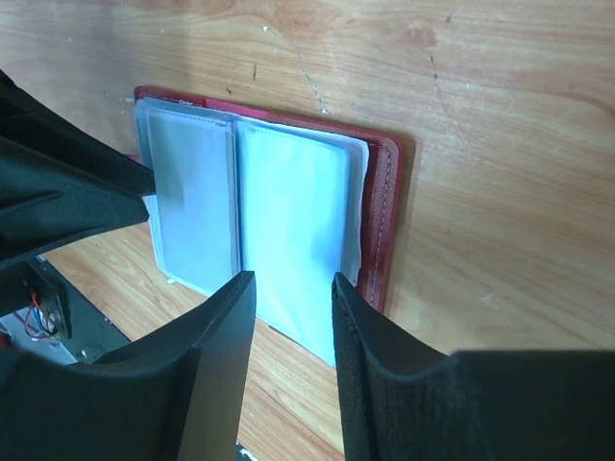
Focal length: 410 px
Input: Camera distance of the point at <358, 347> in millimetres? No need to be exact. Answer in a sentence.
Output: The camera sees the point at <358, 347> at a depth of 82 mm.
Input: The point at <186, 28> vs the point at <441, 344>, which is nearer the lens? Answer in a sentence.
Output: Looking at the point at <186, 28> and the point at <441, 344>, what sits nearer the lens is the point at <441, 344>.
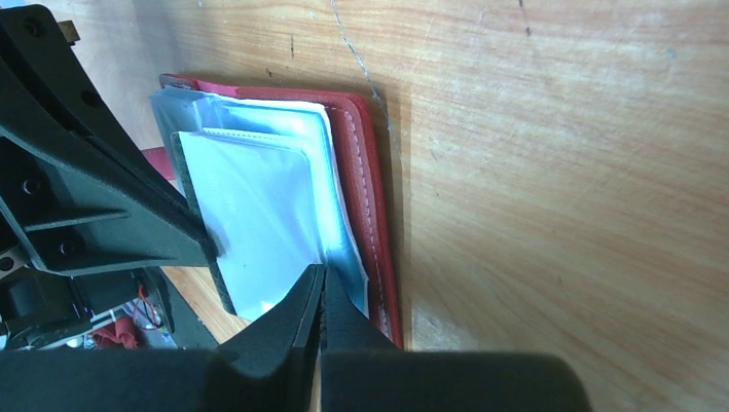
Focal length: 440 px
Input: Camera distance of the point at <719, 139> in millimetres? No need to be exact. Answer in a sentence.
Output: The camera sees the point at <719, 139> at a depth of 63 mm.
Input: The point at <714, 286> vs the point at <226, 212>, which is nearer the lens? Answer in a sentence.
Output: Looking at the point at <714, 286> and the point at <226, 212>, what sits nearer the lens is the point at <714, 286>.
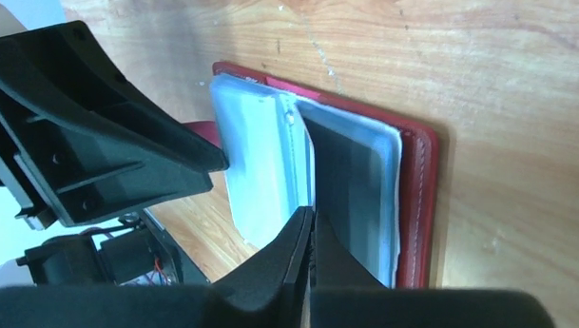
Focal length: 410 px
Input: Camera distance of the point at <21, 235> in millimetres? No need to be exact. Answer in a sentence.
Output: The camera sees the point at <21, 235> at a depth of 776 mm.
Input: The point at <543, 242> vs the point at <120, 247>, which is nearer the lens? Answer in a sentence.
Output: Looking at the point at <543, 242> and the point at <120, 247>, what sits nearer the lens is the point at <543, 242>.
